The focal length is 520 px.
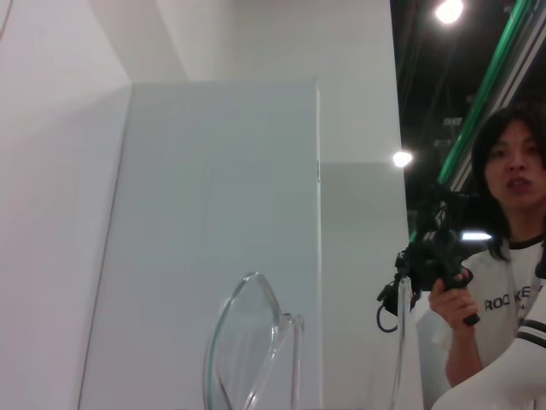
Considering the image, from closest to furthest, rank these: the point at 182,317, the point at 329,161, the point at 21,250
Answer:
the point at 21,250, the point at 182,317, the point at 329,161

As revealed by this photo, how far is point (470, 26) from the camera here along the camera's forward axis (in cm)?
379.7

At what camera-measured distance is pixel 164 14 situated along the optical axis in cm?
145.4

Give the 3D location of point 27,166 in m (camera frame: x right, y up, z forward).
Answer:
(-0.319, 0.055, 0.699)

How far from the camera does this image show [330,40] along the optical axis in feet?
8.25

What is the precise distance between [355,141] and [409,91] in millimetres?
2654

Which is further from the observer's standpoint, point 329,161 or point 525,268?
point 329,161

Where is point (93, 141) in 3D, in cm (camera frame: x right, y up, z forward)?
(-29.9, 11.4, 90.0)

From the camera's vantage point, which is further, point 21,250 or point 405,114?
point 405,114

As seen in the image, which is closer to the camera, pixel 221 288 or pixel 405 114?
pixel 221 288

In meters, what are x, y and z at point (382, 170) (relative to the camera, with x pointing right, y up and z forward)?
(0.481, 0.155, 2.172)

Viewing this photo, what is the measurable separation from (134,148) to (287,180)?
30.9 cm

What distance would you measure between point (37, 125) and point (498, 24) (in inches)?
147.29

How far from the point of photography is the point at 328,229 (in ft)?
6.84

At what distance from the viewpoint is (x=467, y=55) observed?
13.323 ft

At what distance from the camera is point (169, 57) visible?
1.50m

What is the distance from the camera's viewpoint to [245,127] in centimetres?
100.8

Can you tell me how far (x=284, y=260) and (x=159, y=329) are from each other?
23.4cm

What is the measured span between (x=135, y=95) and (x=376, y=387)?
129.1cm

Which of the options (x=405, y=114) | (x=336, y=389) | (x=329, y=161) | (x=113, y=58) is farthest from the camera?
(x=405, y=114)

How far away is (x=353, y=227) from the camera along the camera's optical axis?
6.808 feet

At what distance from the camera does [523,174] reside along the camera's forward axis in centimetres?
105.9

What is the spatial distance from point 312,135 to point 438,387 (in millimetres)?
1277
